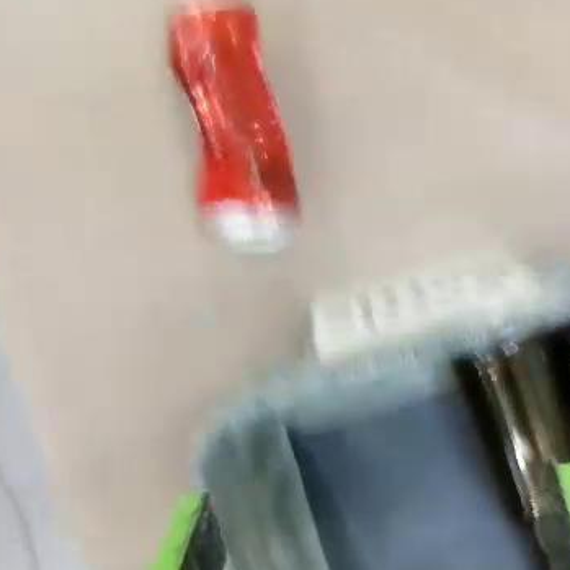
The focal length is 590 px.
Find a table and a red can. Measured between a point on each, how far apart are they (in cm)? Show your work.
Table: at (497, 67), depth ≈ 32.7 cm
Red can: at (232, 124), depth ≈ 30.7 cm
Gap across the image ≈ 17.2 cm
Depth gap = 32.7 − 30.7 = 2.0 cm
Straight-line distance = √(gap across the image² + depth gap²) = √(17.2² + 2.0²) = 17.3 cm
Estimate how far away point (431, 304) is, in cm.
30.9
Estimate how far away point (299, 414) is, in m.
0.344
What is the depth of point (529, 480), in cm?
31.4
